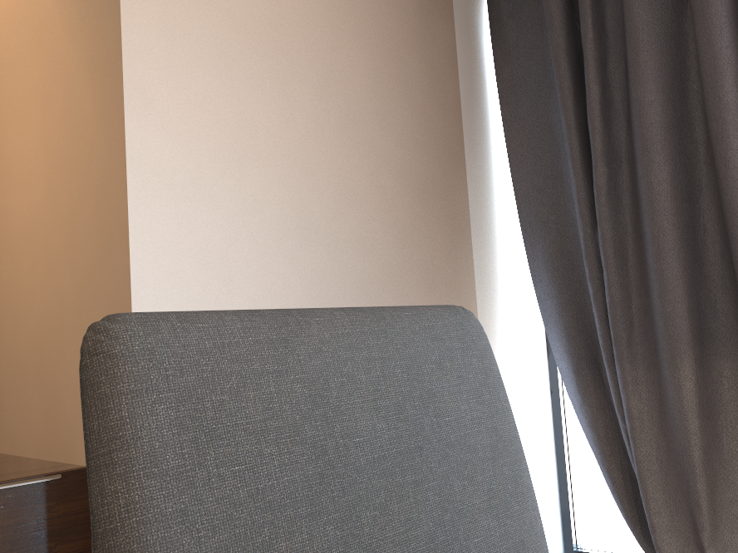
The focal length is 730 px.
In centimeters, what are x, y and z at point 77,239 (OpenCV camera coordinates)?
(-73, -9, 195)

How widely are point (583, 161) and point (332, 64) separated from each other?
3.30 feet

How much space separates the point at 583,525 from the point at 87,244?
7.12ft

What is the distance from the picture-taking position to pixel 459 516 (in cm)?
57

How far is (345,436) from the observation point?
1.72ft

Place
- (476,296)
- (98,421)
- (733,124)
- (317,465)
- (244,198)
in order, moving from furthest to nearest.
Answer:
(476,296) → (733,124) → (244,198) → (317,465) → (98,421)

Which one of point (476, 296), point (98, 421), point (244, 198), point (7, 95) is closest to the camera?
point (98, 421)

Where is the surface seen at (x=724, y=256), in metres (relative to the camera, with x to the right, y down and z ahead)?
(1.17, -0.07, 2.30)

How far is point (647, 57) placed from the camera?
2426 millimetres

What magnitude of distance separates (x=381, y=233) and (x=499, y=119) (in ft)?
3.00

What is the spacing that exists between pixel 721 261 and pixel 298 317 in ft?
7.02

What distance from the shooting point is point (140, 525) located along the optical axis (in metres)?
0.42

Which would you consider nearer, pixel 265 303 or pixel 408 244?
pixel 265 303

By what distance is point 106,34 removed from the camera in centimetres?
183

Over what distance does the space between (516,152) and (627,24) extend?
648 mm

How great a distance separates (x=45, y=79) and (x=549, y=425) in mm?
2166

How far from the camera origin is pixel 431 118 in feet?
8.54

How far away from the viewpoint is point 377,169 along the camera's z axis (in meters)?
2.36

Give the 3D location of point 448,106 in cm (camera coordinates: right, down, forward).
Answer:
(29, -63, 269)

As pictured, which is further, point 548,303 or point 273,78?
point 548,303

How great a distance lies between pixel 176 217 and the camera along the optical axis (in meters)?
1.82

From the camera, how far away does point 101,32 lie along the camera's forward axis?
6.09ft

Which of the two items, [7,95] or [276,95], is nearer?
[276,95]
